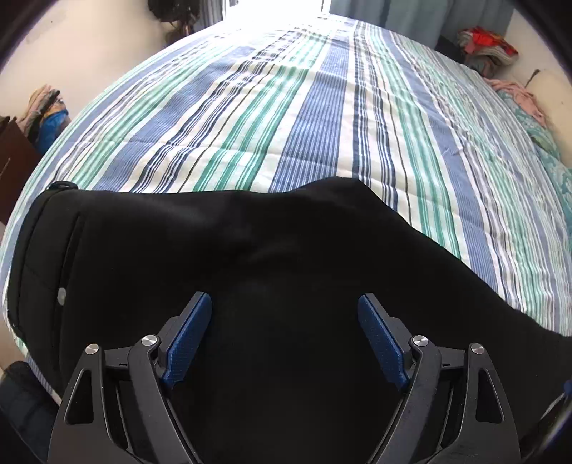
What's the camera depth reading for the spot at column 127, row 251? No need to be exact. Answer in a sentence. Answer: It's 0.12 meters away.
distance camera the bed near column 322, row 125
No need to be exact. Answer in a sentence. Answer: I'd say 0.23 meters.
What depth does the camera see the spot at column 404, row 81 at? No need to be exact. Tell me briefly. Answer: 0.35 meters from the camera.
